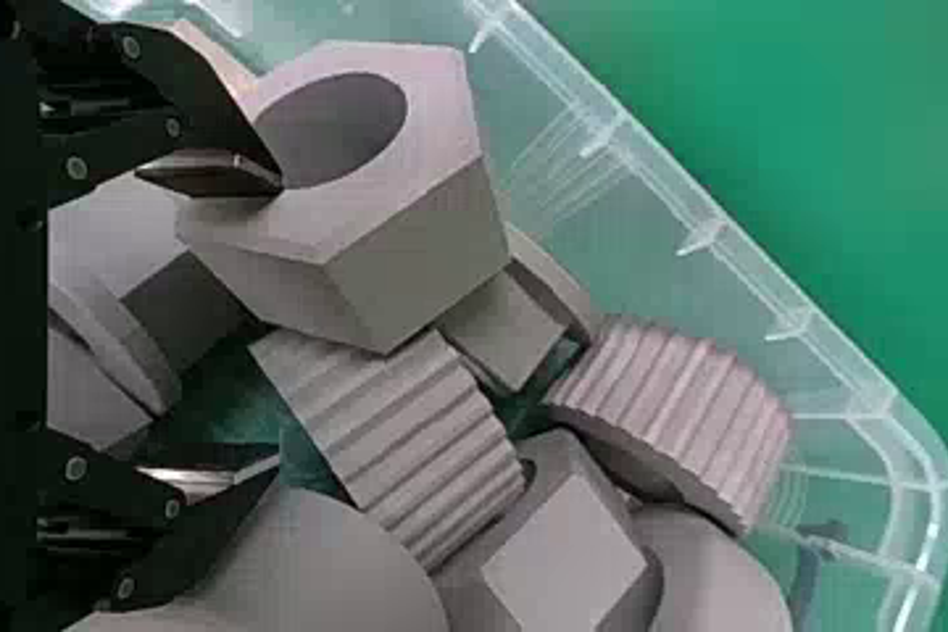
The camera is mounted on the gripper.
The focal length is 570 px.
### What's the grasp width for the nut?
about 9.5 cm

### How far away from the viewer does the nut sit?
about 15.7 cm

